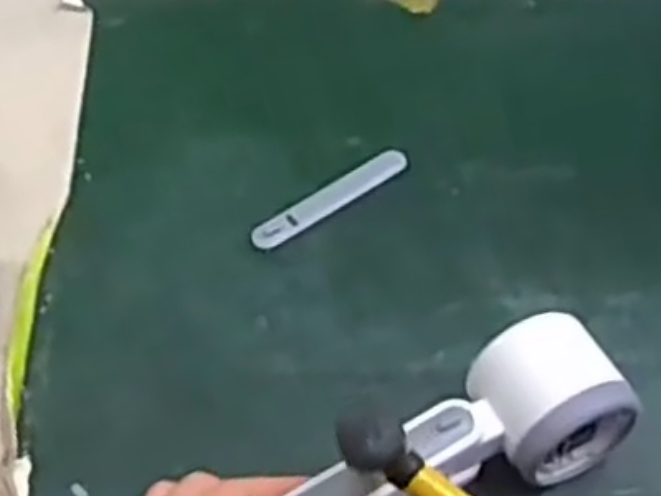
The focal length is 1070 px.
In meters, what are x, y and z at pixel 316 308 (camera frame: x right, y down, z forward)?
(-0.007, 0.030, 0.526)

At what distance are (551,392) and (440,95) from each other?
228 millimetres

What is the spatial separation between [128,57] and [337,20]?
4.83 inches

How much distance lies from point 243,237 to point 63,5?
0.201m

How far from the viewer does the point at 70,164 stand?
0.577 m

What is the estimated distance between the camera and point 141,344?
51.4cm

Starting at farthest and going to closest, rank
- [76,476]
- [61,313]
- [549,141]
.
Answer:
[549,141] > [61,313] > [76,476]

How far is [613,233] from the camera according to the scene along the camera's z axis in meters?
0.548

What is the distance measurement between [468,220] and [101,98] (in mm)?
215

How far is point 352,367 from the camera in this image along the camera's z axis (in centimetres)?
50.7

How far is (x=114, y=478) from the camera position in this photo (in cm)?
47.1

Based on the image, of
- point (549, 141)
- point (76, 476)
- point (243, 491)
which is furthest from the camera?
point (549, 141)

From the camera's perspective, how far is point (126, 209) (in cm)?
56.0

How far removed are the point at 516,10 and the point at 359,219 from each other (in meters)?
0.180

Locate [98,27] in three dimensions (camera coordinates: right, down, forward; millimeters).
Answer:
(-136, -128, 638)

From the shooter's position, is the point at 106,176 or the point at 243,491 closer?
the point at 243,491

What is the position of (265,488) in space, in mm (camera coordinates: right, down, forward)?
(-26, 95, 419)

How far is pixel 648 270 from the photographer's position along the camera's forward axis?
53.3 centimetres

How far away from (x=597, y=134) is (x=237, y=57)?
204 mm

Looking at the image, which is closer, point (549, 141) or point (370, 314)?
point (370, 314)

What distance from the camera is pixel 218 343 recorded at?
20.28 inches

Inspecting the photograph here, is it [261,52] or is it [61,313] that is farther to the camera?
[261,52]

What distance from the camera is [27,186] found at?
0.566m
